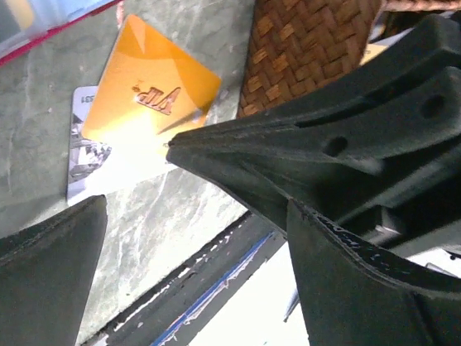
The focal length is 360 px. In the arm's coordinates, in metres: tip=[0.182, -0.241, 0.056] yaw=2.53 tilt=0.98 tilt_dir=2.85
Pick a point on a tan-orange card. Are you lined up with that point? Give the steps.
Tan-orange card: pixel (158, 88)
Where the gripper would land if lowered vertically: (115, 164)
Gap right in the image ≈ 0.031 m
Gap up in the image ≈ 0.029 m
Image right, in the arm's axes = (cos(yaw), sin(yaw)) = (cos(2.53), sin(2.53)) = (-0.819, 0.574)
Image up, in the arm's axes = (-sin(yaw), cos(yaw)) = (-0.574, -0.819)
Move = gap right * image right + gap up * image up = 0.031 * (-0.819, 0.574) + 0.029 * (-0.574, -0.819) = (-0.042, -0.006) m
New position = tip + move = (0.182, -0.241) + (-0.042, -0.006) = (0.140, -0.247) m
Length of the move = sqrt((-0.042)^2 + (-0.006)^2) = 0.042 m
Lined up (within 0.02 m)? 0.042 >= 0.02, so no
